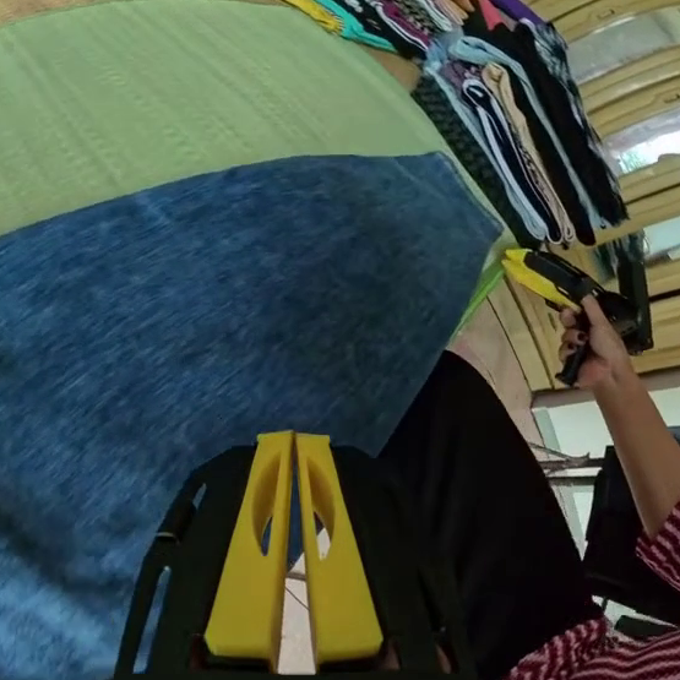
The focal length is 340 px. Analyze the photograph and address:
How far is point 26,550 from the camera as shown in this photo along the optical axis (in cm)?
10.7

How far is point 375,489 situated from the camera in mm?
92

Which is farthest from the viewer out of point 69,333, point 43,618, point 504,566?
point 504,566

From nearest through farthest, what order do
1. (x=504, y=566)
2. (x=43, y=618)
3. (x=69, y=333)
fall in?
(x=43, y=618) → (x=69, y=333) → (x=504, y=566)

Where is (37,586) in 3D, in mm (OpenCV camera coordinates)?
(-160, 115, 101)

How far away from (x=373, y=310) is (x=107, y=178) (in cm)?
25.4

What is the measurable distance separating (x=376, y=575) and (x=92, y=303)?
0.739ft

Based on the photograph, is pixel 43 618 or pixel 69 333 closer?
pixel 43 618

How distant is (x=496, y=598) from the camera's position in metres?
0.224

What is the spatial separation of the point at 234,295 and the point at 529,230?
25.44 inches

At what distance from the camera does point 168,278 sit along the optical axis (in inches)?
8.84

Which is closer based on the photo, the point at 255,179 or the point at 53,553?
the point at 53,553

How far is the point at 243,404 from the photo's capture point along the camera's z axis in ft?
0.722

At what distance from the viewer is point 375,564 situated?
0.067 meters

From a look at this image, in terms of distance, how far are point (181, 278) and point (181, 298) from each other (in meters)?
0.016

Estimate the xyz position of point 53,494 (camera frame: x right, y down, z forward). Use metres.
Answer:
(-0.158, 0.073, 0.133)

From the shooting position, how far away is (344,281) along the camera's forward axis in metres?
0.303

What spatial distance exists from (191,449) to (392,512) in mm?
153

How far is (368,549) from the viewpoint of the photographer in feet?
0.234

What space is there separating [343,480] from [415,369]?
0.233m

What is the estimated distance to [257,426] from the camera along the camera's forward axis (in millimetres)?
219

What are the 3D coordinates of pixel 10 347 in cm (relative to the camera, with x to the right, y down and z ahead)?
(-19.5, -1.3, 15.2)
